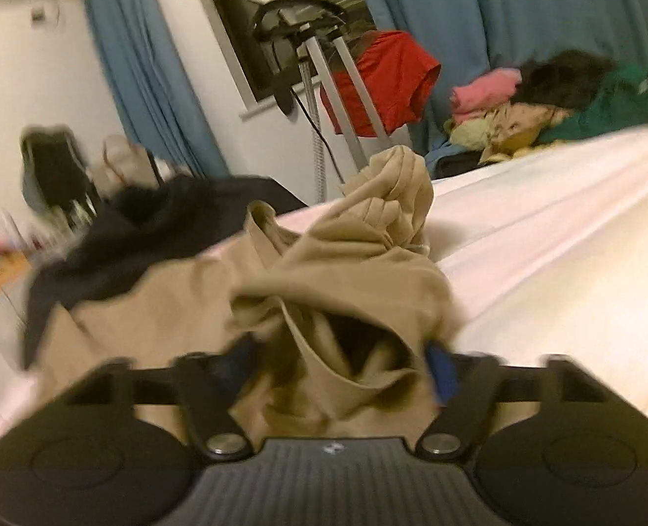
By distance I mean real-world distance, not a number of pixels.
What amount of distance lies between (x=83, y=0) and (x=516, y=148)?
2416mm

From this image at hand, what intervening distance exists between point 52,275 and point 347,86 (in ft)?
2.90

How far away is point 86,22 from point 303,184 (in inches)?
67.02

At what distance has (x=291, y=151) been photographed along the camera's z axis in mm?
1591

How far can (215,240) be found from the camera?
1.532ft

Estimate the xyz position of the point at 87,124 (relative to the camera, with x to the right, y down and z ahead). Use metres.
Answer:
(-1.261, -0.721, 1.540)

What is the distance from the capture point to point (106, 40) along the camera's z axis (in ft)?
4.89

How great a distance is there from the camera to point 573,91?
0.73 metres

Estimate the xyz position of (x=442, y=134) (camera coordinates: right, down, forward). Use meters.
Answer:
(0.390, -0.427, 1.116)

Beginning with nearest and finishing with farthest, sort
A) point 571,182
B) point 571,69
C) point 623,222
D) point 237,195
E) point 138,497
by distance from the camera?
point 138,497, point 623,222, point 571,182, point 237,195, point 571,69

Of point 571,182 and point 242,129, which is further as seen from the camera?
point 242,129

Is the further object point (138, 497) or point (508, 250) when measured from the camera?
point (508, 250)

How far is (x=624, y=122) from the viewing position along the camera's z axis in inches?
23.39

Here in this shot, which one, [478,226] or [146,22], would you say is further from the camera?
[146,22]

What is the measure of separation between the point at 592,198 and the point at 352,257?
0.21 meters

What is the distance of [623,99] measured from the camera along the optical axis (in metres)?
0.60

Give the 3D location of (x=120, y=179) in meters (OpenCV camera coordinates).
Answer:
(-0.756, -0.305, 1.180)

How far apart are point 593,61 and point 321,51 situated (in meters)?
0.80

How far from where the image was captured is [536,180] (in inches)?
10.95

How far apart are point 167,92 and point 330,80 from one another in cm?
118.5

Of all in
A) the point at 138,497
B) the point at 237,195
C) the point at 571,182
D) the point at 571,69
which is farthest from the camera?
the point at 571,69

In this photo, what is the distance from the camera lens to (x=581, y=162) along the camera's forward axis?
265mm

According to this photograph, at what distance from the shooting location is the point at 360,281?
0.12m
